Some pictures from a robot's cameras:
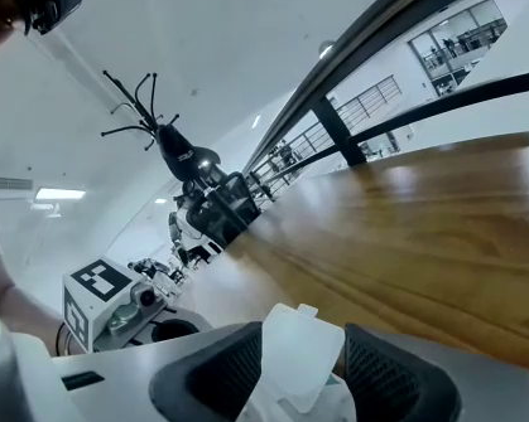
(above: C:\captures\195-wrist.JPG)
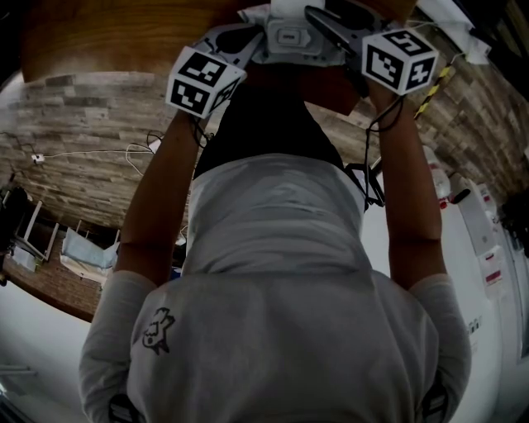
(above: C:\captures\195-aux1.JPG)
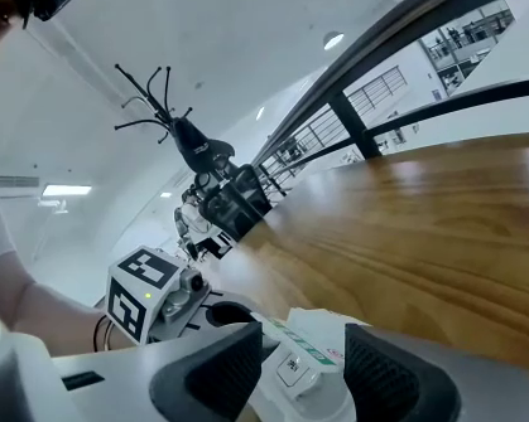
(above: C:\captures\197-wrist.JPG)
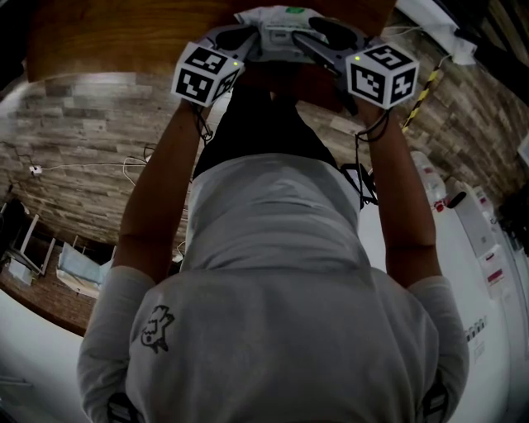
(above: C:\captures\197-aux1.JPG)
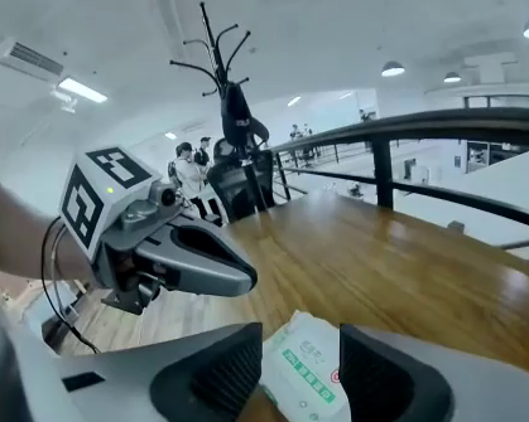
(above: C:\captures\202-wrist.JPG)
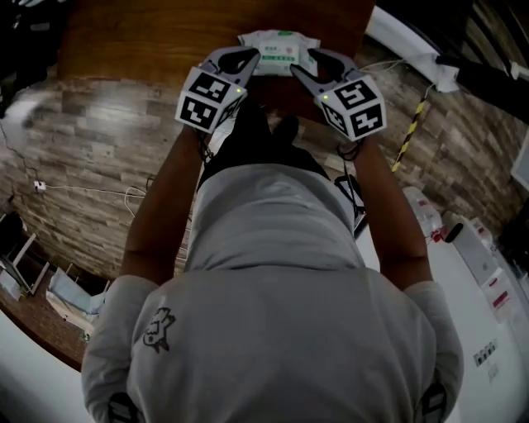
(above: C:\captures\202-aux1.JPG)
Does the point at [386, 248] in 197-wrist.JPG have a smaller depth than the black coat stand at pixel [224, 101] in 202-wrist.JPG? yes
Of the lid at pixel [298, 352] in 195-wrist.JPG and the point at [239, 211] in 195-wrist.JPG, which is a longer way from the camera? the point at [239, 211] in 195-wrist.JPG
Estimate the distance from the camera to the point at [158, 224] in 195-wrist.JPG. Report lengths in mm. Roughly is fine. about 5096 mm
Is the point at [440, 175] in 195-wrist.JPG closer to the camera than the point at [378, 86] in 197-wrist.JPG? yes
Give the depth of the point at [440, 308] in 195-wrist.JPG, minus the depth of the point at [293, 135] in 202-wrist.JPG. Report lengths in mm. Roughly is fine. -4960 mm
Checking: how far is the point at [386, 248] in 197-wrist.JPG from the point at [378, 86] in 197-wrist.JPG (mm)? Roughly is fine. about 6759 mm
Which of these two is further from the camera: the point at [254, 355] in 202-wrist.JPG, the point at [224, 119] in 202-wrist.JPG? the point at [224, 119] in 202-wrist.JPG
